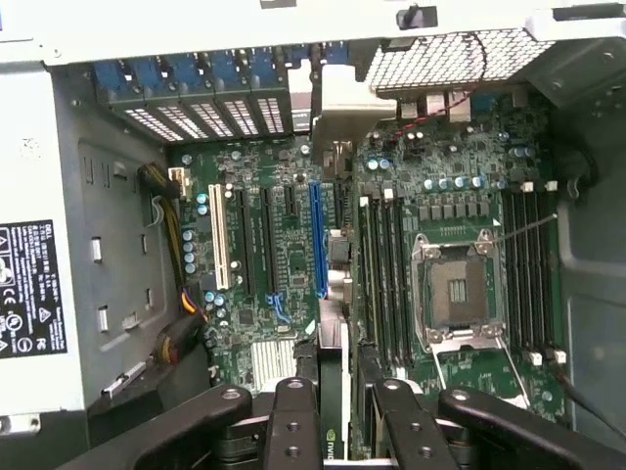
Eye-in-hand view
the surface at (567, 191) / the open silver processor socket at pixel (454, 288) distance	4.8 inches
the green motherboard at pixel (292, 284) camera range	12.9 inches
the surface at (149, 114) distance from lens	9.4 inches
